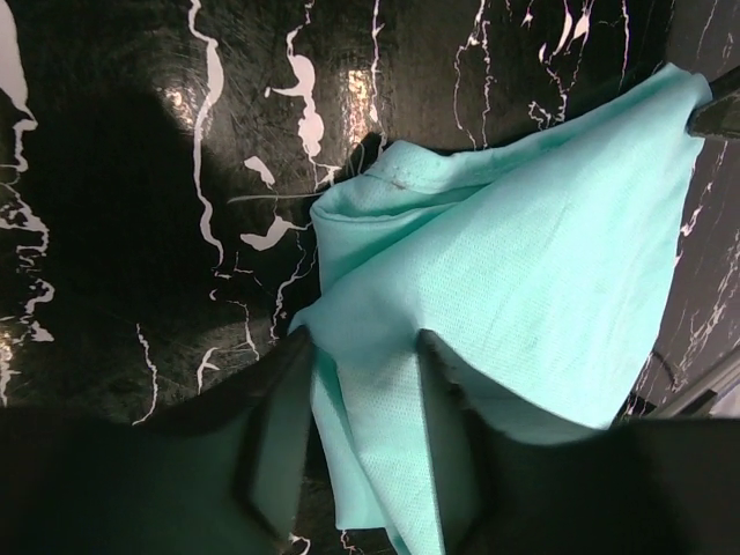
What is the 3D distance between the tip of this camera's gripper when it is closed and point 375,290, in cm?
1.8

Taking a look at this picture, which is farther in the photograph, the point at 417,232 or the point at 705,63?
the point at 705,63

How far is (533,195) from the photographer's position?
16.9 centimetres

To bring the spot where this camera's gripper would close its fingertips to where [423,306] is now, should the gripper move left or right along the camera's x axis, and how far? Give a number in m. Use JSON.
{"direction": "right", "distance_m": 0.019}

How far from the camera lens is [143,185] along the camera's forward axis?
11.7cm

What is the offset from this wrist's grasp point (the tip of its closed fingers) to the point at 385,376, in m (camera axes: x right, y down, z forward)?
(0.007, 0.012, 0.002)

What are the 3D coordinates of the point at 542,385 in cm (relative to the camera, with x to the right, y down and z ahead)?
(8.0, 4.9, 21.1)

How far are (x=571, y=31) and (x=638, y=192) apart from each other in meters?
0.079

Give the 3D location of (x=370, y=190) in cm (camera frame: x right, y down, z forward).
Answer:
(0.0, -3.0, 14.7)

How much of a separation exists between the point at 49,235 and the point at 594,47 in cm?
21.3

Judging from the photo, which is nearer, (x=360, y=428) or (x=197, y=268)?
(x=197, y=268)

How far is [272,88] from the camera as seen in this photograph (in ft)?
0.410

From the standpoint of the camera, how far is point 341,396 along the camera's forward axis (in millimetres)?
157

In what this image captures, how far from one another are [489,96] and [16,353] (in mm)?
172

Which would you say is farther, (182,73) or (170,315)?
(170,315)

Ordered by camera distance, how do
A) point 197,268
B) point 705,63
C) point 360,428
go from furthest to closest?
1. point 705,63
2. point 360,428
3. point 197,268

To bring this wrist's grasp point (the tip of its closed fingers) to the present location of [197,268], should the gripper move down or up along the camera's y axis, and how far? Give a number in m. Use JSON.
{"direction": "up", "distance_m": 0.023}

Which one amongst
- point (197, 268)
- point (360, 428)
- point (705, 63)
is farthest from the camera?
point (705, 63)

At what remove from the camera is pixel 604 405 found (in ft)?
0.859

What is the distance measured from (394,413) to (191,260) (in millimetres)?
84

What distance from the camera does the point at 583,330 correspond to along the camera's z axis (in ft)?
0.730

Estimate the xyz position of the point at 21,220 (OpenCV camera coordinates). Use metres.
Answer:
(-0.083, -0.015, 0.105)

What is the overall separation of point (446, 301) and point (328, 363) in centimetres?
4.6

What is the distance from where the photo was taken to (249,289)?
147 mm

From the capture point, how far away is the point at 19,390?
120 millimetres

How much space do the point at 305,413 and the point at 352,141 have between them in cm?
8.5

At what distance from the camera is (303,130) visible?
0.135m
